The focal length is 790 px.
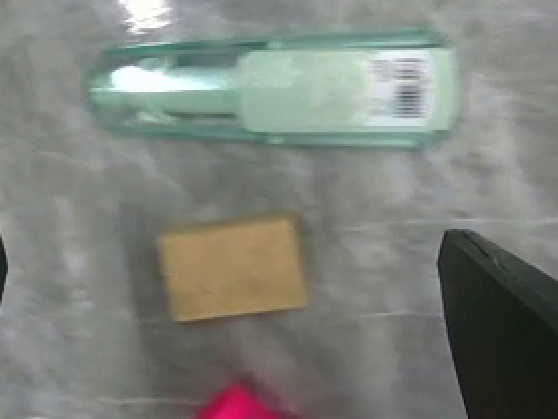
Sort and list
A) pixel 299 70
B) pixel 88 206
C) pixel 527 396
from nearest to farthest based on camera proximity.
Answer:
pixel 527 396, pixel 299 70, pixel 88 206

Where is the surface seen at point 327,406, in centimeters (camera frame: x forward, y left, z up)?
(20.8, -1.2, -5.1)

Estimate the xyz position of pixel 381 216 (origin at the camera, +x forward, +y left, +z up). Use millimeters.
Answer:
(195, -25, -1)

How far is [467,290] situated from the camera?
134mm

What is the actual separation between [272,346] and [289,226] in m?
0.04

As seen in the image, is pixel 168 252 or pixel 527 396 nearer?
pixel 527 396

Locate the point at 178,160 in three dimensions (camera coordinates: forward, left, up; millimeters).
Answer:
(196, 25, 12)

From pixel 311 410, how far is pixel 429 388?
0.03 meters

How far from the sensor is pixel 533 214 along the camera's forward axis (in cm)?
19.2

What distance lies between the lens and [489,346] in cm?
12.3

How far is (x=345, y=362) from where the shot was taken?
0.20 meters

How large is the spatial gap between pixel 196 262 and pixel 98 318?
36 mm

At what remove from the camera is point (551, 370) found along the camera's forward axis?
9.8 cm

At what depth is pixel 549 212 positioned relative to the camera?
0.19 meters

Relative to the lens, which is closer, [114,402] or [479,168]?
[479,168]

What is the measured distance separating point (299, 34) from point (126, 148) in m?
0.05

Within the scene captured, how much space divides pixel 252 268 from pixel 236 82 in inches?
1.76

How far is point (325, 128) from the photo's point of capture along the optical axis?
0.18 m

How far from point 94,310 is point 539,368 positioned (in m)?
0.13

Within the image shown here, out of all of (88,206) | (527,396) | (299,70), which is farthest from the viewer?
(88,206)

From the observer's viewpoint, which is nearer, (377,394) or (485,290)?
(485,290)

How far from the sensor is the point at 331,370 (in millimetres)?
206

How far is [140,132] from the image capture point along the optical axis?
0.19m
